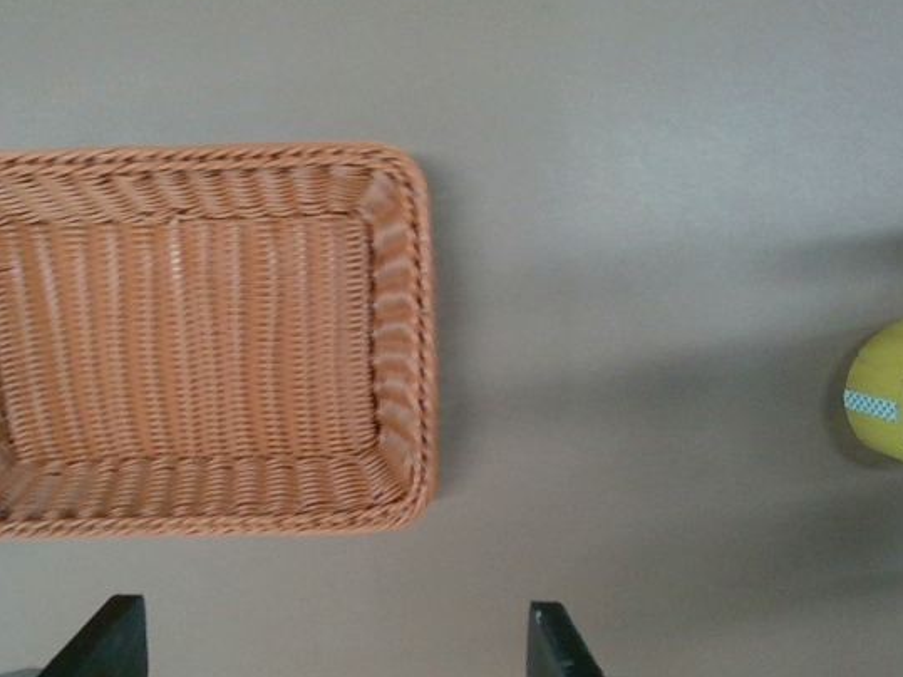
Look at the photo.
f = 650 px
| lateral correction for the brown basket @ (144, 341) | left |
| forward reach from the gripper tips to the brown basket | 0.306 m |
| Up/down (gripper camera) from the tool axis to the brown basket | up |
